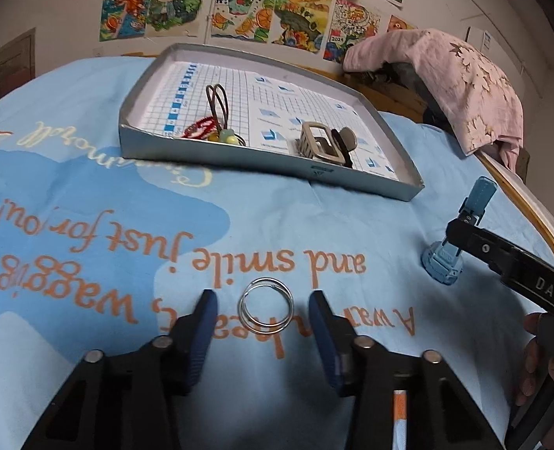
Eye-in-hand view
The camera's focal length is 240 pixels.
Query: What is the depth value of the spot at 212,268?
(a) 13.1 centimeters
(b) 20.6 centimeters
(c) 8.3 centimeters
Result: (a) 13.1 centimeters
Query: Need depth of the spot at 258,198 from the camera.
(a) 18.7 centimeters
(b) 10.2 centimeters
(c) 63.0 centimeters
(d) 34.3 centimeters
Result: (a) 18.7 centimeters
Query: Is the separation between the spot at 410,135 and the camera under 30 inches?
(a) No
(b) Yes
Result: (b) Yes
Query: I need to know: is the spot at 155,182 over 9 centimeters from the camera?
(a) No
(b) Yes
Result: (b) Yes
